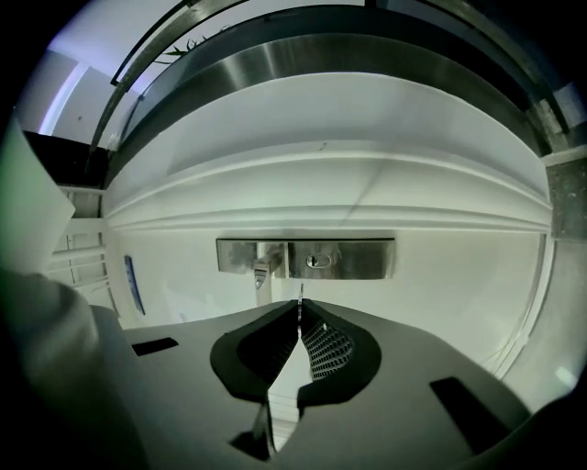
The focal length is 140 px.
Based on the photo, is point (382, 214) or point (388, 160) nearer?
point (388, 160)

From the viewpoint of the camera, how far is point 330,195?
17.2cm

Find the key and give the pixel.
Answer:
(300,296)

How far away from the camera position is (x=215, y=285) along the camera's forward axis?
274mm

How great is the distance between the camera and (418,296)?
0.621 ft

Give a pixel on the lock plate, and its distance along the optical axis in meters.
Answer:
(305,258), 0.221 meters

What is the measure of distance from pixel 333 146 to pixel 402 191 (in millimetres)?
105

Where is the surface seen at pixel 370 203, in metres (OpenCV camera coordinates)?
(0.098, -0.041, 0.167)

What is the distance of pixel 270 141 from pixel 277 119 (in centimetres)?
4.1

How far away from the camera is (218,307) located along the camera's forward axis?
0.28 meters

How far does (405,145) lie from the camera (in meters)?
0.13

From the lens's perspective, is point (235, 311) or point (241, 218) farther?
point (235, 311)

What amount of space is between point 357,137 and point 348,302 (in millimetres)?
257

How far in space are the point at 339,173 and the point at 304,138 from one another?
73mm

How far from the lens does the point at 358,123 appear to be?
0.15 m

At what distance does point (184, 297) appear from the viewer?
30.9 cm

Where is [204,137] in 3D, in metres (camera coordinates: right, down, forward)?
(-0.178, -0.190, 0.209)

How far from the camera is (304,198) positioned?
7.09 inches

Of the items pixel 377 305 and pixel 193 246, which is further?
pixel 193 246
